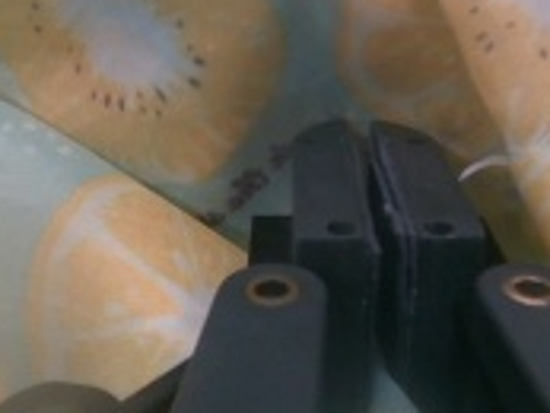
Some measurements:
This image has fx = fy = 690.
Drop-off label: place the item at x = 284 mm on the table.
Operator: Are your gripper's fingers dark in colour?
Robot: Yes, the gripper's fingers are dark, close to black.
Operator: For this image, is pixel <112, 55> less than 5 centimetres away from the camera?
Robot: Nope.
Operator: Pixel <151, 11> is how far from the camera?
Robot: 9.3 centimetres.
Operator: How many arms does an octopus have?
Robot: An octopus has eight arms.
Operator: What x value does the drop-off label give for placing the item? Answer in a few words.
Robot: 284 mm
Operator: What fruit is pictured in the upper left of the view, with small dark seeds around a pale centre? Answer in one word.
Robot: Kiwi
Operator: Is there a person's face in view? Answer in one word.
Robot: No
Operator: What's the camera depth reading for the point at <103, 74>?
Robot: 9.7 centimetres.
